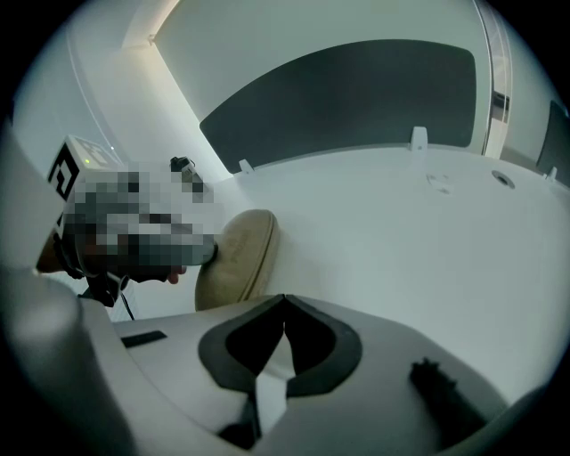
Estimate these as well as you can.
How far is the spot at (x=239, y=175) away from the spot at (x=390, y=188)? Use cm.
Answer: 52.5
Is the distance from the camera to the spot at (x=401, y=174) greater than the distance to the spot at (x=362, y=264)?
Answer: yes
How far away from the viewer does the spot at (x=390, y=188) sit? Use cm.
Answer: 18.8
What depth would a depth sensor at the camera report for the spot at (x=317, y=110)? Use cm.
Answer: 26.4
